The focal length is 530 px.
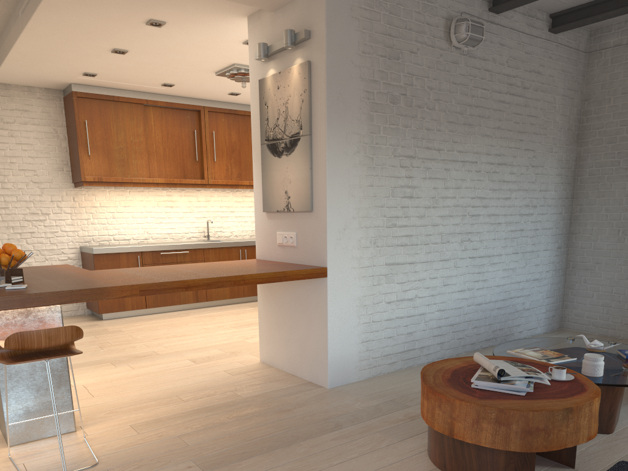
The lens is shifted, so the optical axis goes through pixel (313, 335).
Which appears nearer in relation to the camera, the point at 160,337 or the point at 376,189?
the point at 376,189

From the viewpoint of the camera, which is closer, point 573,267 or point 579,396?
point 579,396

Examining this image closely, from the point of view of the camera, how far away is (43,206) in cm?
666

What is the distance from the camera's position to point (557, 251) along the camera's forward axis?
5.65 meters

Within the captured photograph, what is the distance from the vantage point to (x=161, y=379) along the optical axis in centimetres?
434

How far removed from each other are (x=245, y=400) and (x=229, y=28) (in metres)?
3.10

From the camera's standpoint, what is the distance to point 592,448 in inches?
118

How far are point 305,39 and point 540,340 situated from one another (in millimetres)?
2632

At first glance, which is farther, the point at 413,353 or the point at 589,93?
the point at 589,93

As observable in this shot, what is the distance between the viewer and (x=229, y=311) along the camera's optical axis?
7331 millimetres

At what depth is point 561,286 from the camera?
583 cm

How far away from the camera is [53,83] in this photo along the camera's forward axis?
20.5 ft

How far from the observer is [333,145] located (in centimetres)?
370

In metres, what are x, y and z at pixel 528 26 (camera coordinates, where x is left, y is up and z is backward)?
(-1.91, 2.73, -4.74)

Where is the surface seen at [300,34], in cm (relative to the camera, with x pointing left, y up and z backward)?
(9, 204, -364)

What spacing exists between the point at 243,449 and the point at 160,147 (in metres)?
5.31

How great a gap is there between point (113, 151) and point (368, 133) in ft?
13.4

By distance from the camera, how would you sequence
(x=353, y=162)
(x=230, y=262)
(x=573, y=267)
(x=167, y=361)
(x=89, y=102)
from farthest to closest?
(x=89, y=102), (x=573, y=267), (x=167, y=361), (x=230, y=262), (x=353, y=162)

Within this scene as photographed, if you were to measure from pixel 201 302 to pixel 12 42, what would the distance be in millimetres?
3636

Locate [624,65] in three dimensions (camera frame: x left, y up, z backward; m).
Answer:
(-2.96, 2.58, -5.11)

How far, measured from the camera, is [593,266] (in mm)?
5614

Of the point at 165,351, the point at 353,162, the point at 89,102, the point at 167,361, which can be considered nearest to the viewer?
the point at 353,162

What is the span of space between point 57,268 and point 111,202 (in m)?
3.49
